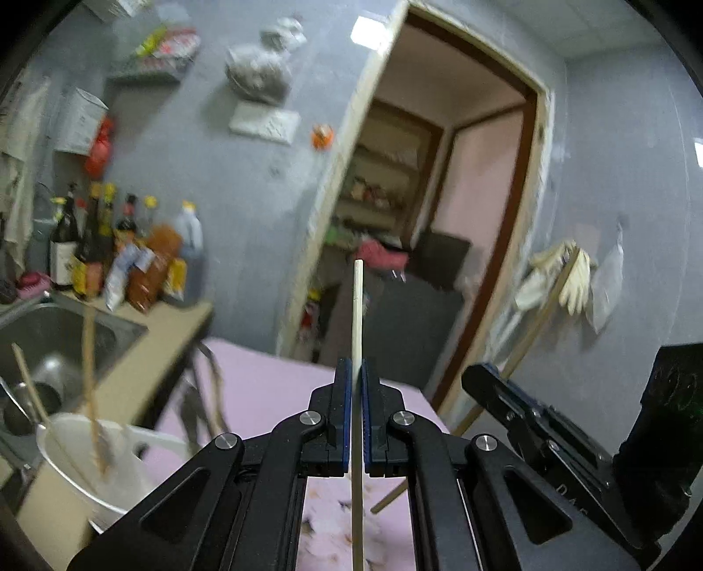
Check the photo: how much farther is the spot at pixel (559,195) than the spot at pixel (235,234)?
approx. 15.7 cm
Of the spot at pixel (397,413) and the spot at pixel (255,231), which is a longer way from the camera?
the spot at pixel (255,231)
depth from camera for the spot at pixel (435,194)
approx. 184.7 cm
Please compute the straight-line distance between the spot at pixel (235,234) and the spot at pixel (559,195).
approx. 117.0 cm
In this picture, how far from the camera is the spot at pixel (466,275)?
approx. 133.1 cm
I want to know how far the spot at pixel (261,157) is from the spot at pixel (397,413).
approx. 68.9 cm
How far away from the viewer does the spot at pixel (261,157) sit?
approx. 59.1 cm
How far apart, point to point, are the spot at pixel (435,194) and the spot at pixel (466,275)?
approx. 83.0 cm
